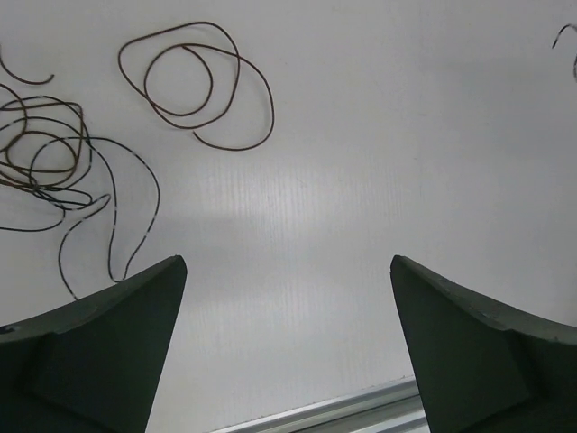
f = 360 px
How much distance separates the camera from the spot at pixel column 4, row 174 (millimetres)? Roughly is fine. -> about 241 mm
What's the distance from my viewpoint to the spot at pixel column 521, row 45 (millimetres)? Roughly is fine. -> about 380 mm
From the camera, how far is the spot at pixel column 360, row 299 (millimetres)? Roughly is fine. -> about 340 mm
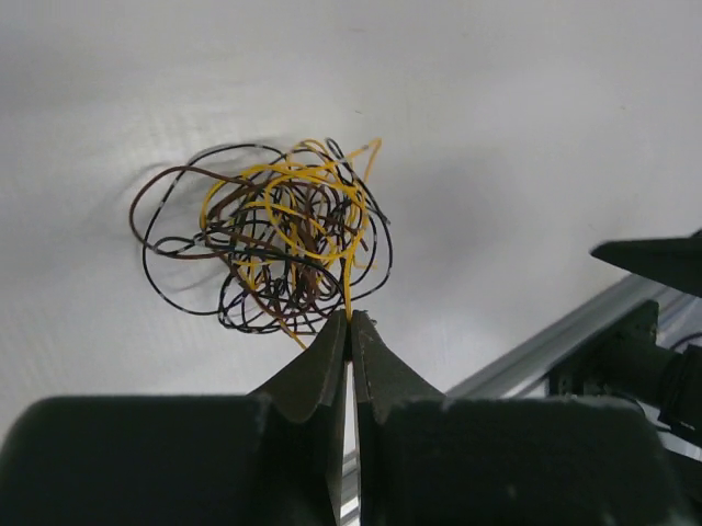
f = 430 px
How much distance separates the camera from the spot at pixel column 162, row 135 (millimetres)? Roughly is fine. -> about 200 mm
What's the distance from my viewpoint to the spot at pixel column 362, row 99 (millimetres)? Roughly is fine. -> about 251 mm
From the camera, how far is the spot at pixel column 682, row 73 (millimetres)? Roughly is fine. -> about 437 mm
